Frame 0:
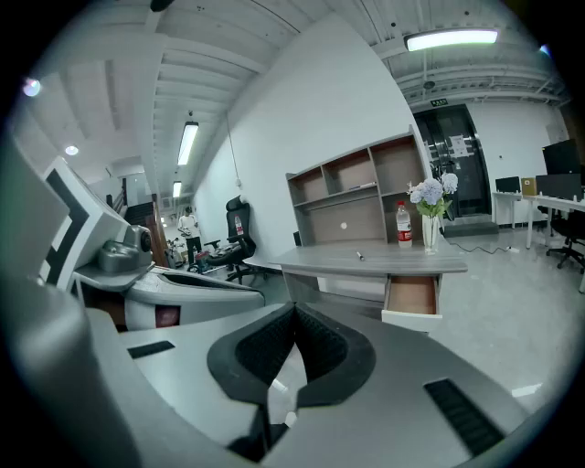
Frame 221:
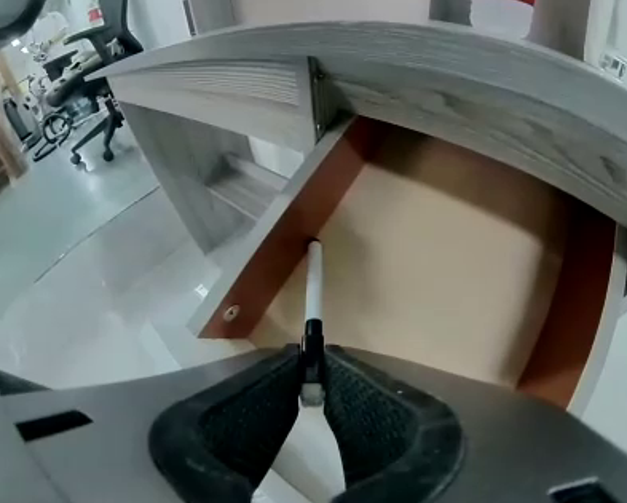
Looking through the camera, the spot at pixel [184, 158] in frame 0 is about 6 ft away.
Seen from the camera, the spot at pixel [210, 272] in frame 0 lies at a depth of 8 ft.
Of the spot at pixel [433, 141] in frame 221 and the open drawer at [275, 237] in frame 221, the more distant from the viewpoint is the spot at pixel [433, 141] in frame 221.
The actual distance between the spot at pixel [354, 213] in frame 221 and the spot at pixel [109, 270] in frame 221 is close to 3 ft.
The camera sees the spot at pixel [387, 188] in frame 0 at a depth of 2 ft.
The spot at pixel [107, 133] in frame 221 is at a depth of 3 ft.
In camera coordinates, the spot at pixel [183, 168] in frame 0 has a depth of 9 ft.
